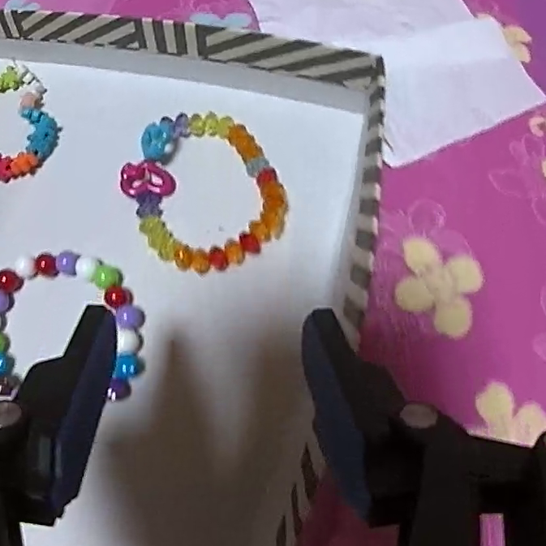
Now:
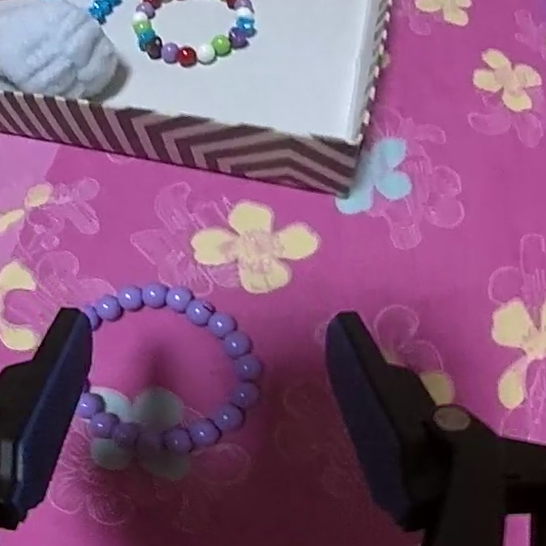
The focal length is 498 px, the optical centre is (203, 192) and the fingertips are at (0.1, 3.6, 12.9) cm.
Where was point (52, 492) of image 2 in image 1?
out of view
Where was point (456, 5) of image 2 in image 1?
[458, 289]
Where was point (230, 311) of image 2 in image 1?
out of view
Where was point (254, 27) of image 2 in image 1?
[141, 360]
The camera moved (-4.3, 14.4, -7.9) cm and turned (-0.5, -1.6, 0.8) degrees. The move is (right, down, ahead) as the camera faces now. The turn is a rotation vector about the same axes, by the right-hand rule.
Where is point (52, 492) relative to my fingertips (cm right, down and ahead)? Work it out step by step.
In image 1: out of view, so can't triangulate
Estimated depth ≈ 14.7 cm
Right of the camera ≈ -5.4 cm
Down from the camera ≈ 10.6 cm
From the fingertips = (right, down, depth) - fingertips = (-5.4, 10.6, 14.7) - (0.1, 3.6, 12.9) = (-5.5, 7.0, 1.8) cm
Between the fingers? no
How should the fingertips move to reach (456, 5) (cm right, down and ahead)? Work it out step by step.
In image 1: (458, 289)
Lens distortion: too large to triangulate
Estimated depth ≈ 24.8 cm
Right of the camera ≈ 14.7 cm
Down from the camera ≈ -10.9 cm
From the fingertips = (right, down, depth) - fingertips = (14.7, -10.9, 24.8) - (0.1, 3.6, 12.9) = (14.6, -14.5, 11.9) cm
Between the fingers? no
